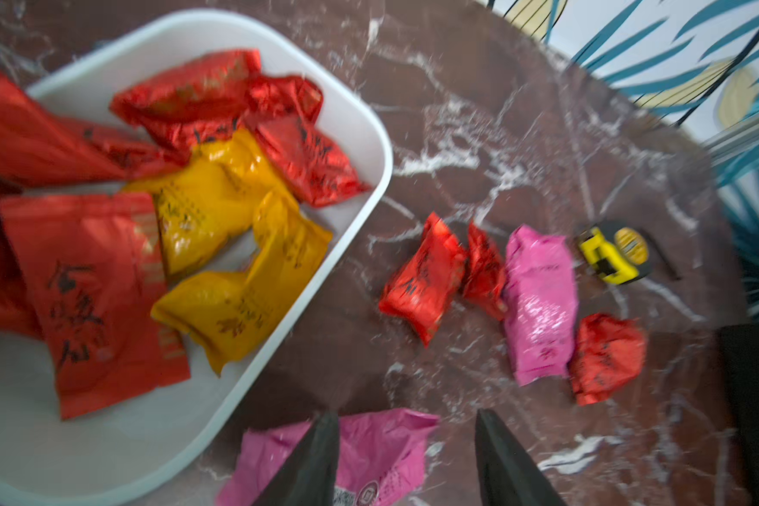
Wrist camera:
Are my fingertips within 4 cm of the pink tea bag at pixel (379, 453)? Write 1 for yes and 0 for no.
0
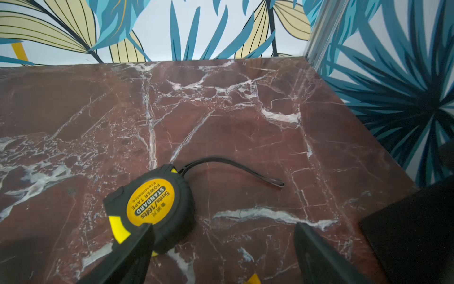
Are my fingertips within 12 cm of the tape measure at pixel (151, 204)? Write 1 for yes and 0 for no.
1
